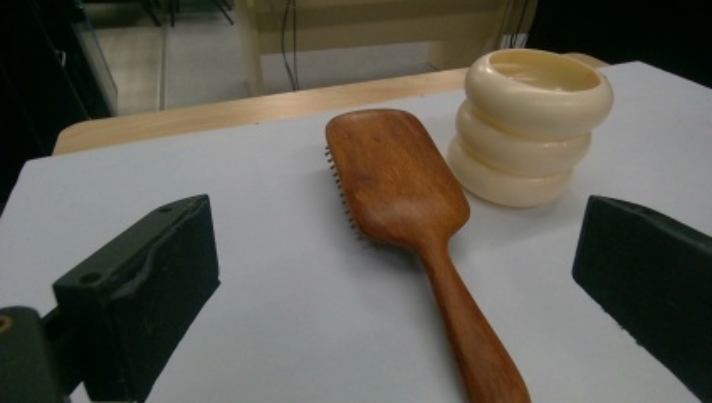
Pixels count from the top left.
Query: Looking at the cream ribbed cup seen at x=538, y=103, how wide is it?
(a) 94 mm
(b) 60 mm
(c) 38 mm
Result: (a) 94 mm
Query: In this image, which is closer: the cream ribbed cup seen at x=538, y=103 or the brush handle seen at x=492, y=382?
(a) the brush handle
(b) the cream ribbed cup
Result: (a) the brush handle
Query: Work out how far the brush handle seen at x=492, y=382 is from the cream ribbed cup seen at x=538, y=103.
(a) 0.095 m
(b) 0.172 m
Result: (b) 0.172 m
